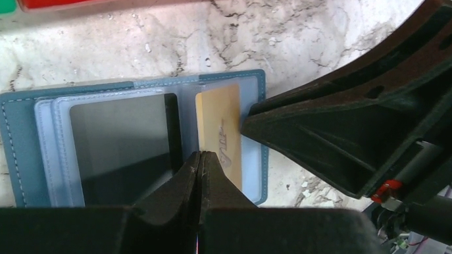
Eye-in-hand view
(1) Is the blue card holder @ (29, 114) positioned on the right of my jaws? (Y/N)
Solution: N.
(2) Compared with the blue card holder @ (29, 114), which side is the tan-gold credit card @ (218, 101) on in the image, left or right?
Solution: Right.
